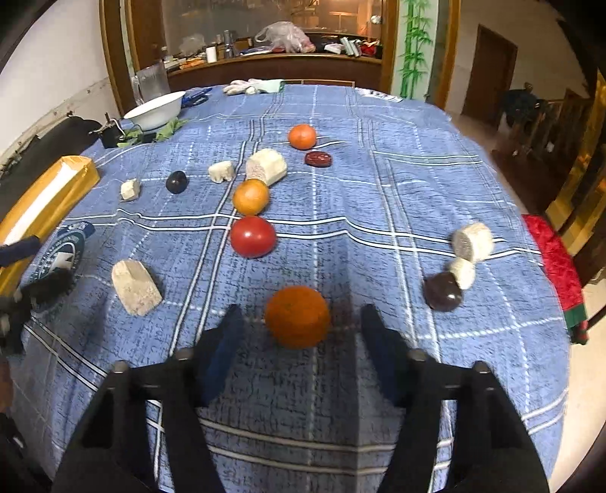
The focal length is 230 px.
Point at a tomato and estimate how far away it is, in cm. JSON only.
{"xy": [253, 235], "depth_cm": 15.5}
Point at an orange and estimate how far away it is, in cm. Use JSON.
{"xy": [297, 315], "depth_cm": 11.3}
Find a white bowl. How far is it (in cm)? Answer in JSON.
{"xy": [154, 113], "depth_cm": 34.7}
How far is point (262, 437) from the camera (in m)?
0.093
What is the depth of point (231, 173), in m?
0.233
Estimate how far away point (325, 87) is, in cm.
49.1
